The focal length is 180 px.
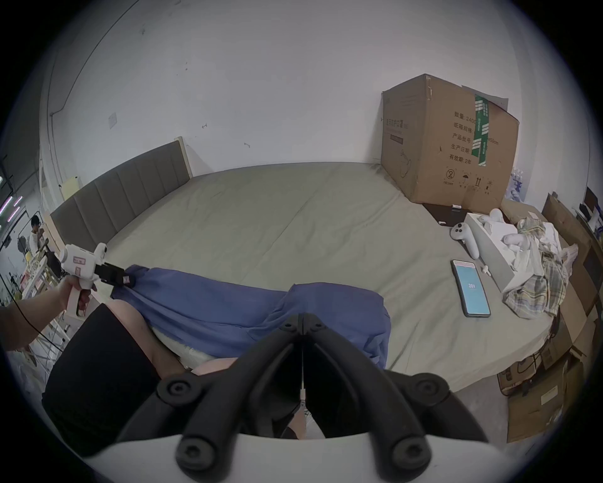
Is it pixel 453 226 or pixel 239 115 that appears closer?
pixel 453 226

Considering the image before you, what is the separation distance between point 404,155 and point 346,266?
630mm

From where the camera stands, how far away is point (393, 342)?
235mm

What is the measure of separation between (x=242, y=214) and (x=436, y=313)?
62.2 cm

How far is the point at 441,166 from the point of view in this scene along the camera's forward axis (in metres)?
0.491

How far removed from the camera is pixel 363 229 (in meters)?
0.483

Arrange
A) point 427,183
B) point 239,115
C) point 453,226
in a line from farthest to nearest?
point 239,115 → point 427,183 → point 453,226

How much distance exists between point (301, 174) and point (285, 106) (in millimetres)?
516

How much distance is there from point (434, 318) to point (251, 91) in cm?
142.8

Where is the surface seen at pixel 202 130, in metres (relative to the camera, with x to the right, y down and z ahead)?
(-0.766, -0.867, 1.072)

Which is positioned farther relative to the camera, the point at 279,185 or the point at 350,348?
the point at 279,185

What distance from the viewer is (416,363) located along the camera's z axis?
0.199 m

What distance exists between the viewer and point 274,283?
0.357 metres

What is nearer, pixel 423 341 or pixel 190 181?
pixel 423 341

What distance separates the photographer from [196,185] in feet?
3.358

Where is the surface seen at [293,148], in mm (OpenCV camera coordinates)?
(-54, -637, 1115)

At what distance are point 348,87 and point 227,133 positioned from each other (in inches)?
35.21

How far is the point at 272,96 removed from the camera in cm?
90.1

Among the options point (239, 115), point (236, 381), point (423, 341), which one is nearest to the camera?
point (236, 381)

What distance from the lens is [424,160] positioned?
19.78 inches

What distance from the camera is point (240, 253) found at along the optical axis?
43.8 centimetres

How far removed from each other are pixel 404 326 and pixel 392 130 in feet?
3.100

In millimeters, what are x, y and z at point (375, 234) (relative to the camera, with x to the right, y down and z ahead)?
(204, -20, 461)
